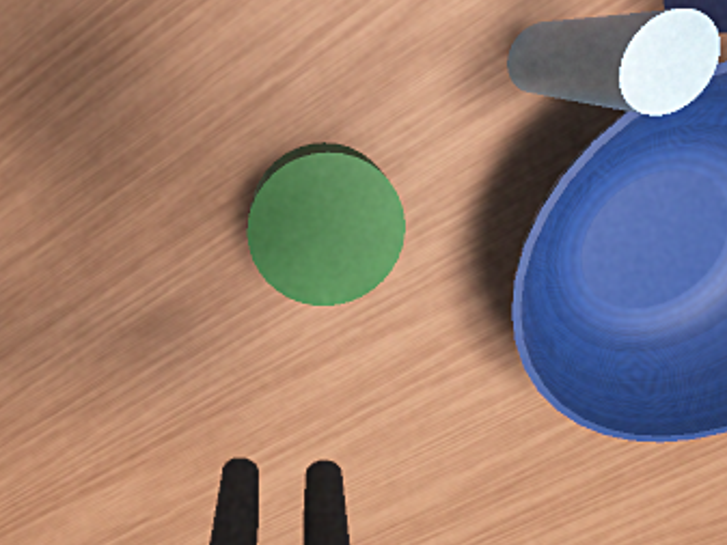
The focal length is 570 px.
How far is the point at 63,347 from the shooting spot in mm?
233

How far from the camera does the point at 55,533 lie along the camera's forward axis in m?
0.268

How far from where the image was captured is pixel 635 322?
10.25 inches

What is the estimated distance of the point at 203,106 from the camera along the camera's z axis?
209 millimetres

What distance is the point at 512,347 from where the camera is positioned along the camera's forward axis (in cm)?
26.3

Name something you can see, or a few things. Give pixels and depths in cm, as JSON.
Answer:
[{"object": "cylinder", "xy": [324, 225], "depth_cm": 20.8}]

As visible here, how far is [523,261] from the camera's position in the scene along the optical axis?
0.660 ft

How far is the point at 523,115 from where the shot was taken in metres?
0.227
